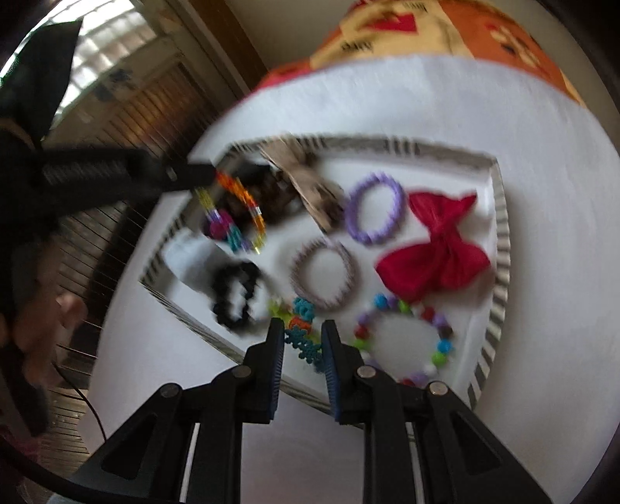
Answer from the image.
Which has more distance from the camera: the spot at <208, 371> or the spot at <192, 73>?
the spot at <192, 73>
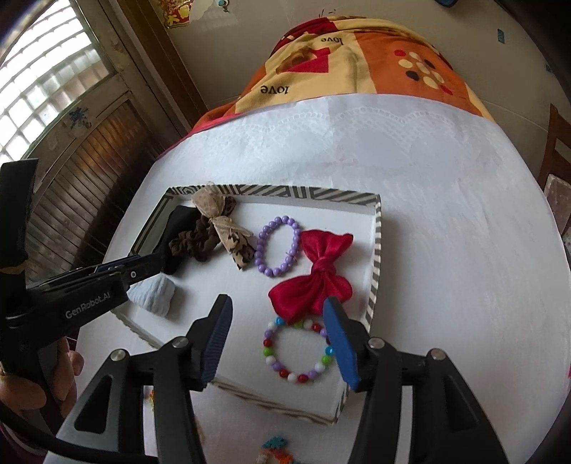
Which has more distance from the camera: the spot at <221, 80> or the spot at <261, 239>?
the spot at <221, 80>
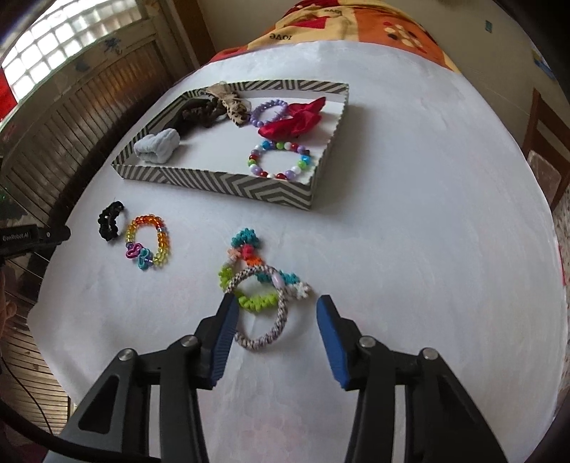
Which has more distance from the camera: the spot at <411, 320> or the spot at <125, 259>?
the spot at <125, 259>
